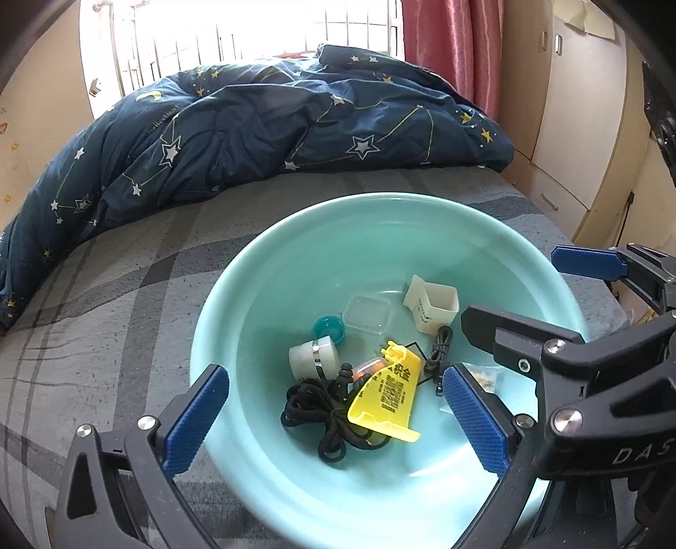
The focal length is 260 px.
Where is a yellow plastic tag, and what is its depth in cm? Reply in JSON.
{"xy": [381, 409], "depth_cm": 16.5}
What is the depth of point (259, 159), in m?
0.410
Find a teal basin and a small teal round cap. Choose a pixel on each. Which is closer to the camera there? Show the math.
Teal basin: pixel (402, 494), depth ≈ 13.3 cm
Small teal round cap: pixel (332, 327), depth ≈ 23.8 cm
Depths: 13.3 < 23.8
Closer: teal basin
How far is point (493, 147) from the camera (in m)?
0.407
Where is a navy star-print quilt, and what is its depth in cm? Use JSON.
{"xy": [200, 132], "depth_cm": 33.3}
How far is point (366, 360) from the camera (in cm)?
22.4
